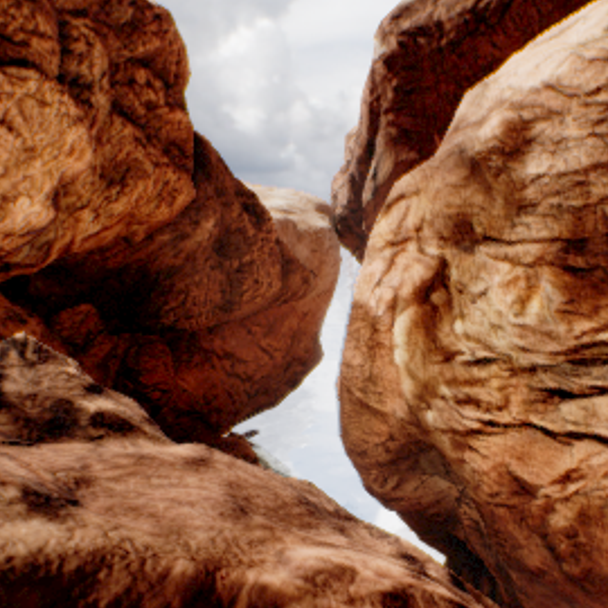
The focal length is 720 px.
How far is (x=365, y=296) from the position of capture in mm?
28704

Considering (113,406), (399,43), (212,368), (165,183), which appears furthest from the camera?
(399,43)

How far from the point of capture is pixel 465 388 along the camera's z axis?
2441cm

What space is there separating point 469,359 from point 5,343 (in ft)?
52.0

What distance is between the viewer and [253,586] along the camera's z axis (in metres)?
5.25

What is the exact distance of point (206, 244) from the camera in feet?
129

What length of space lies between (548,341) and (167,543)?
777 inches

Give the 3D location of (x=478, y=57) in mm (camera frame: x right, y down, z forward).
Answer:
(11048, -14690, 47206)

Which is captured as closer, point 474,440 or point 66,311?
point 474,440

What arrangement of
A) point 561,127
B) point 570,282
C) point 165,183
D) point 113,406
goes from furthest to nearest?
1. point 165,183
2. point 561,127
3. point 570,282
4. point 113,406

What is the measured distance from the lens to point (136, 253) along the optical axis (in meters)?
37.8

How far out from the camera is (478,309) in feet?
82.2

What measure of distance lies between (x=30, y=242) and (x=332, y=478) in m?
44.4

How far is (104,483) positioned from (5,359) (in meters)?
6.28

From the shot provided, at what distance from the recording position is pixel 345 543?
22.9 feet

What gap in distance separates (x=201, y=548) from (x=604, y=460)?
1840 cm

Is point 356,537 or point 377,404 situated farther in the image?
point 377,404

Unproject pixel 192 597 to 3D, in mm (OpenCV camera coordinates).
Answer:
(-817, 2173, 5118)

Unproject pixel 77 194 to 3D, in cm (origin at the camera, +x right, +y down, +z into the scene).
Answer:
(-898, -405, 3208)

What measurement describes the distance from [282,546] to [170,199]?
29944 mm

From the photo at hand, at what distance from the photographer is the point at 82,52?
1228 inches

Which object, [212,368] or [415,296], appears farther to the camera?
[212,368]

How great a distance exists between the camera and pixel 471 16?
47.5 m
